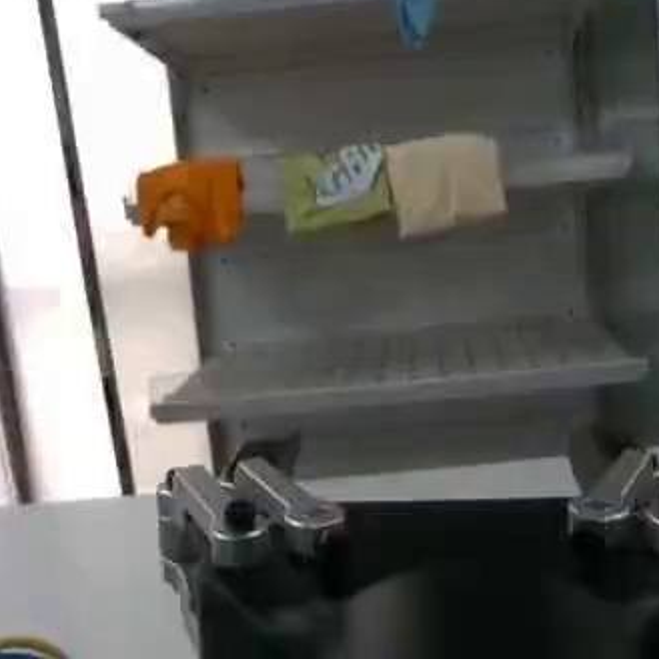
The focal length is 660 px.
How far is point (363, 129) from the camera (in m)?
1.52
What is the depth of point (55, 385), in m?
1.85
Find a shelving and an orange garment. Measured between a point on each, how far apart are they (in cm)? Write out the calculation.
Shelving: at (489, 357), depth ~ 126.8 cm
Orange garment: at (193, 189), depth ~ 111.3 cm
Difference in the image plane ~ 60.2 cm
Depth difference = 126.8 - 111.3 = 15.5 cm
Straight-line distance = sqrt(difference in the image plane**2 + depth difference**2) = sqrt(60.2**2 + 15.5**2) = 62.2 cm
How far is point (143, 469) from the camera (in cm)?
184.5
